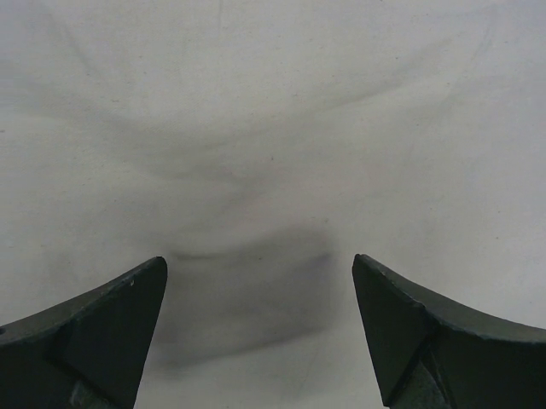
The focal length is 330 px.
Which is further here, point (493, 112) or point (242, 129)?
point (493, 112)

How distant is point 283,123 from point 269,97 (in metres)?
0.013

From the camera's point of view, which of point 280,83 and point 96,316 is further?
point 280,83

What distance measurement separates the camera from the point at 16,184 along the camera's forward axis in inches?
5.43

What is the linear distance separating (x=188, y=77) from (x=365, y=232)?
0.366 feet

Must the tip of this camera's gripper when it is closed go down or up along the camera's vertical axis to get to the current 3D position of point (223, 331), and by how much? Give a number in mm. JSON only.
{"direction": "down", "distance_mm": 37}

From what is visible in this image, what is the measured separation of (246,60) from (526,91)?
5.89 inches

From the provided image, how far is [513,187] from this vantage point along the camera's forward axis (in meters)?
0.183

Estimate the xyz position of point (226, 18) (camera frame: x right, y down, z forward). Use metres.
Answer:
(-0.023, -0.082, 0.143)

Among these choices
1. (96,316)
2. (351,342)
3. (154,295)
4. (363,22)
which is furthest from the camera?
(351,342)

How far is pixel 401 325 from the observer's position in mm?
96

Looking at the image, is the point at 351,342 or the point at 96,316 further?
the point at 351,342

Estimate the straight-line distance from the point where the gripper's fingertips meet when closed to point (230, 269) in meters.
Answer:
0.020

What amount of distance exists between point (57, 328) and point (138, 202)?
0.261 ft

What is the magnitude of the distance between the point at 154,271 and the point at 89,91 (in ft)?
0.263

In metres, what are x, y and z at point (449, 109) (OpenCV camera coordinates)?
(0.087, -0.050, 0.169)

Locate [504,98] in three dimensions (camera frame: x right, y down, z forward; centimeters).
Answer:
(12.0, -5.8, 17.4)

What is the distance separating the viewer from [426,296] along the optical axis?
9.5 cm

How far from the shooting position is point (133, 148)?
14.4 centimetres

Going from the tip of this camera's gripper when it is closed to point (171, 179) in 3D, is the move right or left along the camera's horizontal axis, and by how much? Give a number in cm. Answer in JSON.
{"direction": "left", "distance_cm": 4.0}

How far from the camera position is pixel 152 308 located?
0.426ft

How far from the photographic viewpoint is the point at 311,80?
154mm

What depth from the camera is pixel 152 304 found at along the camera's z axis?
13.0 cm

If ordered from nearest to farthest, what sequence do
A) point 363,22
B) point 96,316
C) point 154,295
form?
point 96,316 → point 154,295 → point 363,22

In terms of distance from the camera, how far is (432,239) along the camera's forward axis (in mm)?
178

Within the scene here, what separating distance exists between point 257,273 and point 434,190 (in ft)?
0.334

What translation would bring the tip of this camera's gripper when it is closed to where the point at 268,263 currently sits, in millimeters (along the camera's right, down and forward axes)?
(3, 3, 14)
